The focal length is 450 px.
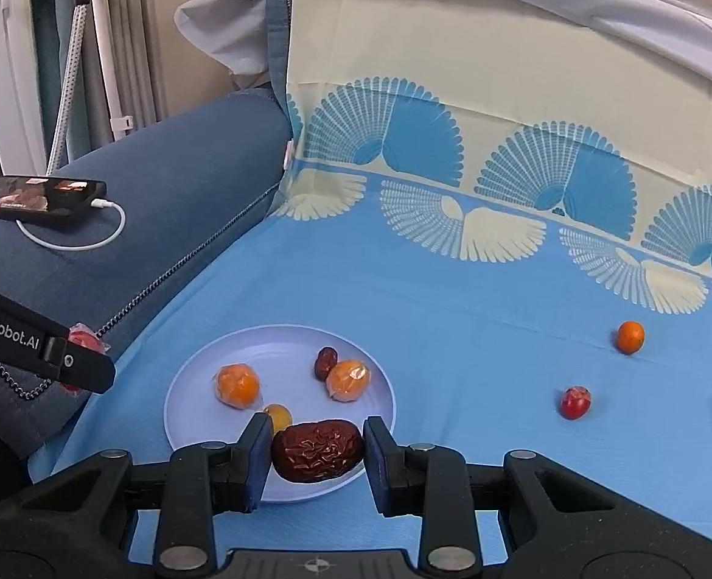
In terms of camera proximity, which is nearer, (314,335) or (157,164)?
(314,335)

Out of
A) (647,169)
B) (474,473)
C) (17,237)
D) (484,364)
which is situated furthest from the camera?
(647,169)

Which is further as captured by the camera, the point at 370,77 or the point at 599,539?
the point at 370,77

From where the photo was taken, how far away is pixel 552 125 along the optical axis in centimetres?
62.2

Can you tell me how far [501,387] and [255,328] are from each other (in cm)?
24.7

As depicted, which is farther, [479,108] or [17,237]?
[479,108]

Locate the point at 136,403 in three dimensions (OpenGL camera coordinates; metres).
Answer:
(-0.200, -0.102, -0.372)

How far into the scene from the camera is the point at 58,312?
33.6 cm

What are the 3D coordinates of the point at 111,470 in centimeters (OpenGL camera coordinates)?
(-4.9, -3.6, -7.6)

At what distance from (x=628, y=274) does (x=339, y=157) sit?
1.611ft

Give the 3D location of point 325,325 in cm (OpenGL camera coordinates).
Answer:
(-3.3, -3.9, -49.1)

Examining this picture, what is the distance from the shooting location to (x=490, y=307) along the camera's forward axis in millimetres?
526

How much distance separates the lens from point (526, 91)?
0.61 metres

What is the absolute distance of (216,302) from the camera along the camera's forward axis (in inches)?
19.74

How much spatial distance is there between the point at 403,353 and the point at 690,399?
343 millimetres

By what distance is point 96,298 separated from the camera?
15.00 inches

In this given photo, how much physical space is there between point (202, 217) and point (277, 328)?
196mm

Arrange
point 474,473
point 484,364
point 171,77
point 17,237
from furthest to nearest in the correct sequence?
point 171,77 > point 484,364 > point 17,237 > point 474,473

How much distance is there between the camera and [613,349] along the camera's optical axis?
46.8 centimetres

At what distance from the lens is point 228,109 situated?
658 mm

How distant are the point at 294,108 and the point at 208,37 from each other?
0.735ft

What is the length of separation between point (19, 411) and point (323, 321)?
32.2 centimetres

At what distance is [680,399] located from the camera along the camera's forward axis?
15.96 inches
